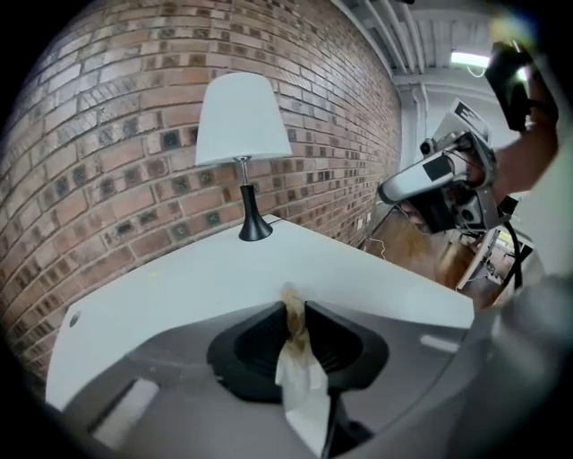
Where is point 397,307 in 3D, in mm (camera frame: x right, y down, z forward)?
(154, 106, 149)

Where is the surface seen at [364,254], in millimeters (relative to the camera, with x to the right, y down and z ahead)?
(157, 43, 265)

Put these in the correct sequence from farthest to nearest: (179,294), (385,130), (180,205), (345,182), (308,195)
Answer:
(385,130), (345,182), (308,195), (180,205), (179,294)

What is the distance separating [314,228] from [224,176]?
0.526 meters

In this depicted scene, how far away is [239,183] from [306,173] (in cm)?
31.3

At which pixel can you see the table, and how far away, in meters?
(198,278), 0.231 meters

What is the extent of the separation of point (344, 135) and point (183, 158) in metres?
0.813

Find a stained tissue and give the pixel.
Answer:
(299, 381)

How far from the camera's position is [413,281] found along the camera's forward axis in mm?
181

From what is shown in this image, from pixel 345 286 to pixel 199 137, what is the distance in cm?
37.7

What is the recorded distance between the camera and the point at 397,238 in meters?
1.654

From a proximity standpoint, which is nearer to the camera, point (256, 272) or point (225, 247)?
point (256, 272)

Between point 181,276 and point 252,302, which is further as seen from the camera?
point 181,276

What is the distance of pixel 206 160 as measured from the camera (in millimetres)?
195

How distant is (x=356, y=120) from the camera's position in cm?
71.1

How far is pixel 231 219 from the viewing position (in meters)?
0.420

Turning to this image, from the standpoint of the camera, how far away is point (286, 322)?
9.9 centimetres

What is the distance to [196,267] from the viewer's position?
259mm

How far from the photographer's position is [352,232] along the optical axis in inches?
45.47
